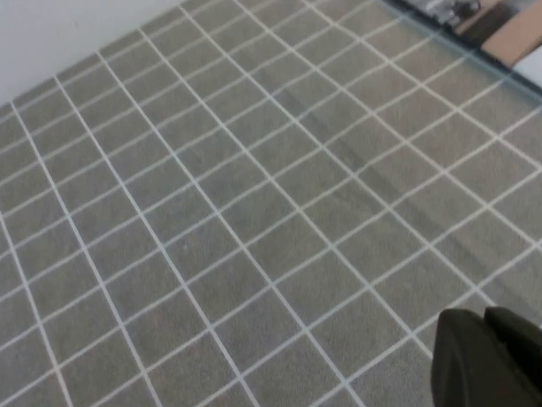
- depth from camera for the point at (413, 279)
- It's about 35.9 cm away.
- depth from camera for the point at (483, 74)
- It's about 45.7 cm away.
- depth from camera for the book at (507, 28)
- It's about 48.4 cm away.
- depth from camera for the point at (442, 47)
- It's about 48.7 cm away.
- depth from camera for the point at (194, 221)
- It's about 42.4 cm away.
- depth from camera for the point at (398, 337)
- It's about 33.6 cm away.
